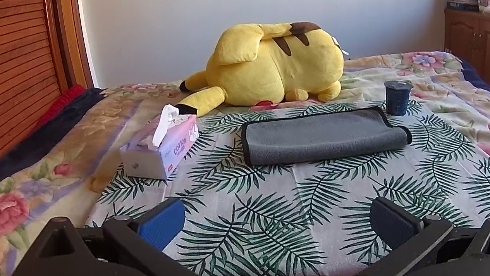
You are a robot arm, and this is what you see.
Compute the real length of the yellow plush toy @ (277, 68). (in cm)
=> 37.8 centimetres
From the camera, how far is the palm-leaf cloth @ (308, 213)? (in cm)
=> 35.7 centimetres
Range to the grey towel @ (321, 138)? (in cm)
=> 51.2 centimetres
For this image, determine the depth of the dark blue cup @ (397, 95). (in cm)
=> 59.5 centimetres
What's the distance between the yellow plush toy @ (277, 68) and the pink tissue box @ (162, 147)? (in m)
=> 0.420 metres
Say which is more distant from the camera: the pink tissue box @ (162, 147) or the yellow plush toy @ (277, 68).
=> the yellow plush toy
